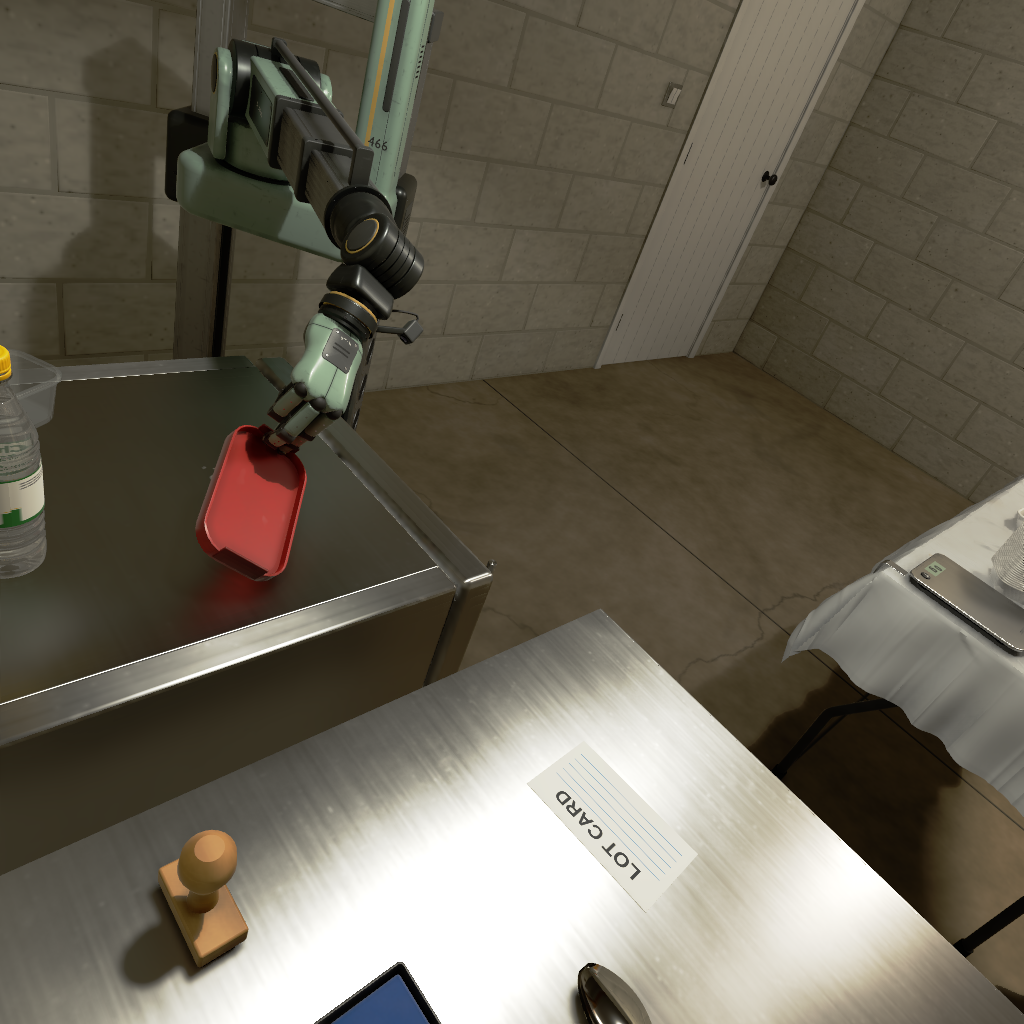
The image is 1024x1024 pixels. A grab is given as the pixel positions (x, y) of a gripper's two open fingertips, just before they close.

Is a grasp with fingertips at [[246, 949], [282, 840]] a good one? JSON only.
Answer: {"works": false, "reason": "misses"}

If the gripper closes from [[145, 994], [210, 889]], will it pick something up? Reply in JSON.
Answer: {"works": false, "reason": "finger_hits_object"}

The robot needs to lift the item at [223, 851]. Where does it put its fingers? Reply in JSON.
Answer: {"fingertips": [[156, 879], [253, 877]]}

